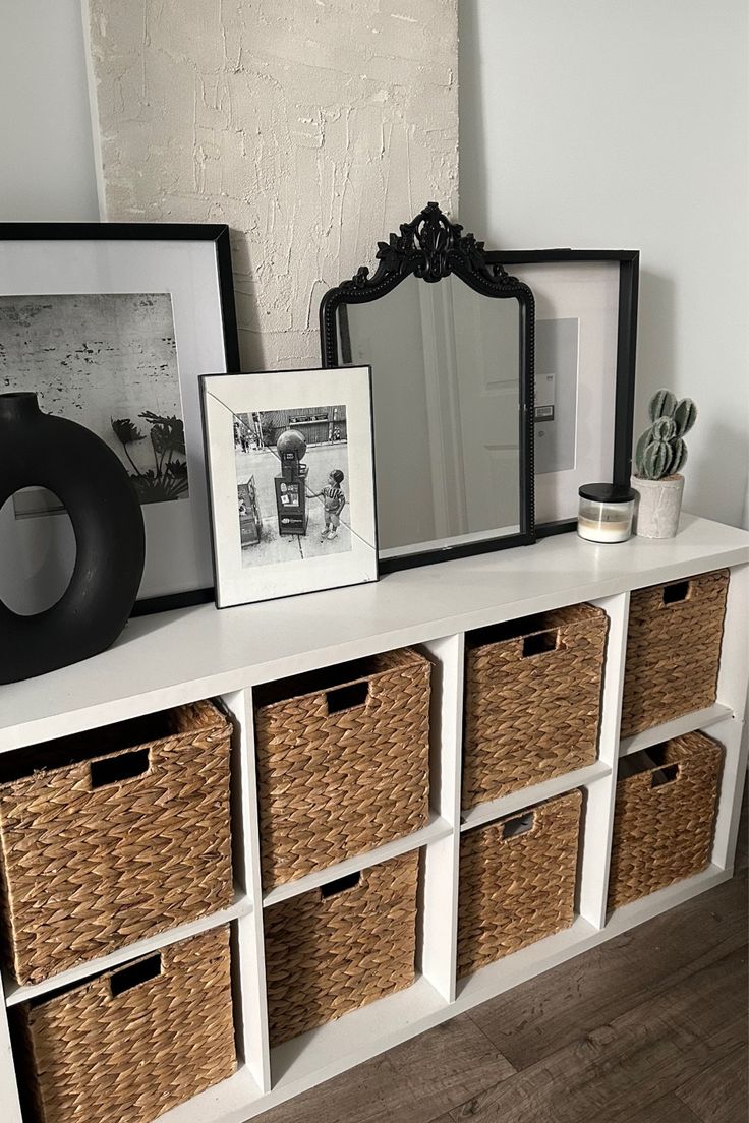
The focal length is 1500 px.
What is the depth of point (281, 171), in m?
2.646
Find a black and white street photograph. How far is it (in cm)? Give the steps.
Location: (291, 481)
Endpoints: (286, 595), (291, 370)
Size in the image = sqrt((291 - 286)^2 + (595 - 370)^2) = 225 px
Real size ≈ 39.0 cm
Depth = focal length * real size / size in the image = 1500 * 39.0 / 225 = 260.0 cm
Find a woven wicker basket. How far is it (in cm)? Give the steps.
Location: (343, 762)
Endpoints: (271, 887), (403, 649)
Size in the image = sqrt((403 - 271)^2 + (887 - 649)^2) = 272 px
Real size ≈ 46.1 cm
Depth = focal length * real size / size in the image = 1500 * 46.1 / 272 = 254.2 cm
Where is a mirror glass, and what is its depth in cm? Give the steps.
Location: (442, 411)
Endpoints: (427, 283), (455, 543)
Size in the image = sqrt((455 - 427)^2 + (543 - 283)^2) = 262 px
Real size ≈ 48.9 cm
Depth = focal length * real size / size in the image = 1500 * 48.9 / 262 = 280.0 cm
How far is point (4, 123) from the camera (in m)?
2.432
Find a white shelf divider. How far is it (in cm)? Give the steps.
Location: (250, 874)
Endpoints: (240, 692), (261, 1089)
Size in the image = sqrt((261 - 240)^2 + (1089 - 692)^2) = 398 px
Real size ≈ 66.6 cm
Depth = focal length * real size / size in the image = 1500 * 66.6 / 398 = 251.0 cm
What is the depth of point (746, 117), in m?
3.322
